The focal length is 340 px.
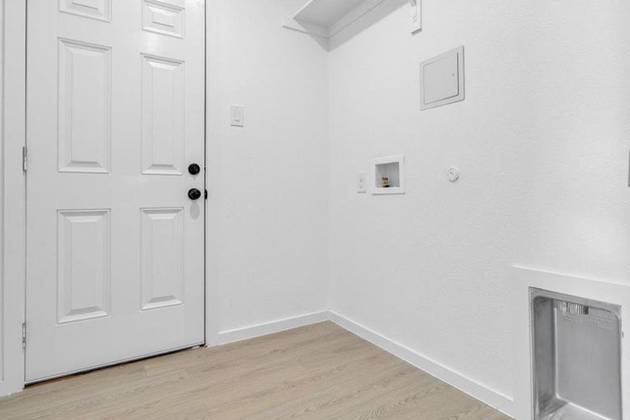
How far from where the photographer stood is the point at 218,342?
1.96 m

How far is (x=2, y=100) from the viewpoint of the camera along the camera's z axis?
141cm

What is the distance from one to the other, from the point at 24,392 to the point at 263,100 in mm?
1904

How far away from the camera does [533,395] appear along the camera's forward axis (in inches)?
51.2

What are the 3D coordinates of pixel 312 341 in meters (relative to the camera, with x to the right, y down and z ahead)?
(-0.02, 0.79, 2.05)

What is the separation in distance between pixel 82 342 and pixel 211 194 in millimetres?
970

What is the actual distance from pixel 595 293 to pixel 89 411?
6.28 ft

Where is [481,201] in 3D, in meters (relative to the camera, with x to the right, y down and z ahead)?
(0.70, -0.04, 1.47)

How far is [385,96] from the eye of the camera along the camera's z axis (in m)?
1.93

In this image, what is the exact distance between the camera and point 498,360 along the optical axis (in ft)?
4.67

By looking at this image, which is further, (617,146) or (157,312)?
(157,312)

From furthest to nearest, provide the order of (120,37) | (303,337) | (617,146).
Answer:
(303,337), (120,37), (617,146)

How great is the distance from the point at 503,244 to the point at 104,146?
6.21 ft

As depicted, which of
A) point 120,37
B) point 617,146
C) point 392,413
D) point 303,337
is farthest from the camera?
point 303,337

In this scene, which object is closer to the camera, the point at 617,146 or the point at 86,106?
the point at 617,146

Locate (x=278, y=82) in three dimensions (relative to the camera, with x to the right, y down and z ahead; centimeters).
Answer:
(-24, -83, 218)

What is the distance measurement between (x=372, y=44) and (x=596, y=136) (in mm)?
1277

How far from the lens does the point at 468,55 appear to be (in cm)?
149

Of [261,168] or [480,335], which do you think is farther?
[261,168]

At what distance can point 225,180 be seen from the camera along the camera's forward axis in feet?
6.54

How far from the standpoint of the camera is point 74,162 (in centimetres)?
158

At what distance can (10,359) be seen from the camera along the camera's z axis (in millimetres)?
1444

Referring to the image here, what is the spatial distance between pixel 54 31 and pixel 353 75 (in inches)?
63.4
